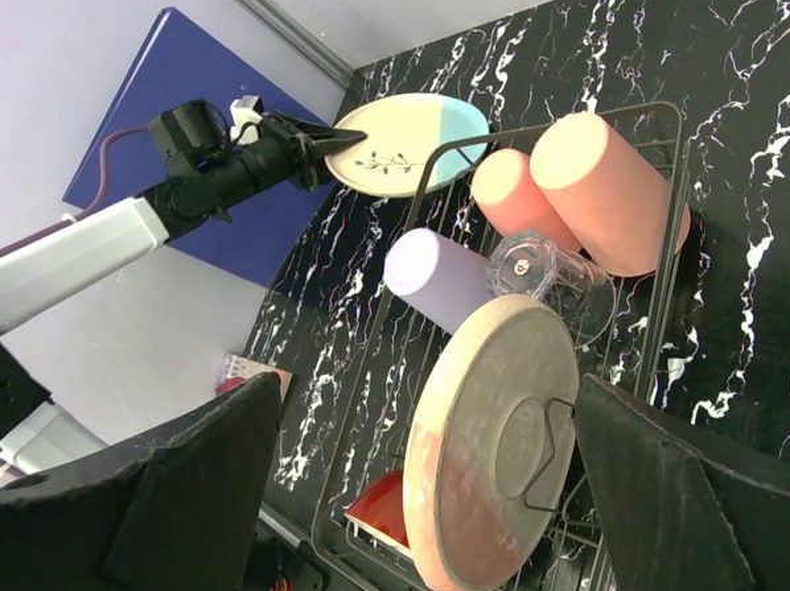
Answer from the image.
Input: Which way should the wrist camera pan, right or left, to push the salmon-pink cup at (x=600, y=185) out of the image soonest?
(A) right
(B) left
Output: B
Input: Is the gripper's left side, from the camera's view, the side facing the salmon-pink cup?
(A) no
(B) yes
Output: A
